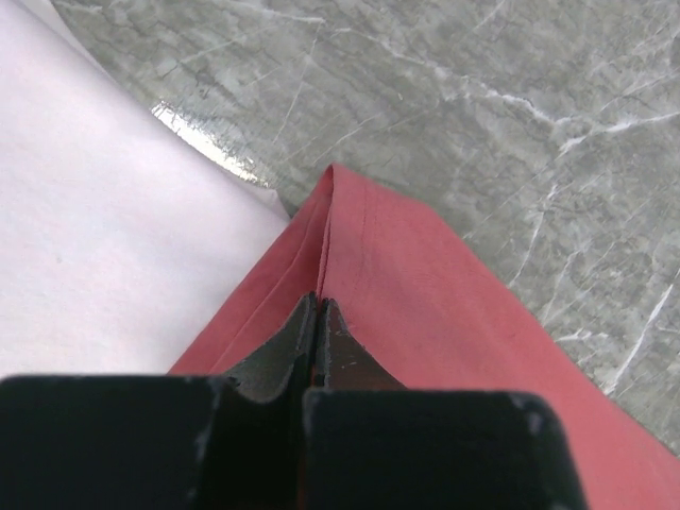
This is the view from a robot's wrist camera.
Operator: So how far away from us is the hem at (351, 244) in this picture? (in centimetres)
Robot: The camera is separated from the hem at (351, 244) by 20.9 centimetres.
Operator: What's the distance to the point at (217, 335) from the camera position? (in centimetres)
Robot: In camera coordinates, the point at (217, 335) has a depth of 19.1 centimetres.
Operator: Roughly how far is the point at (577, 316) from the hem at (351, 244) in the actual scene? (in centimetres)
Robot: From the point at (577, 316) to the hem at (351, 244) it is 18.1 centimetres.
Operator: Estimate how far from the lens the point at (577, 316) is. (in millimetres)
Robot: From the viewpoint of this photo, the point at (577, 316) is 284 millimetres away.
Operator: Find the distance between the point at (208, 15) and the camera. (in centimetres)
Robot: The point at (208, 15) sits 20.3 centimetres from the camera.
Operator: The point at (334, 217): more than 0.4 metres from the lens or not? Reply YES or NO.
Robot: NO
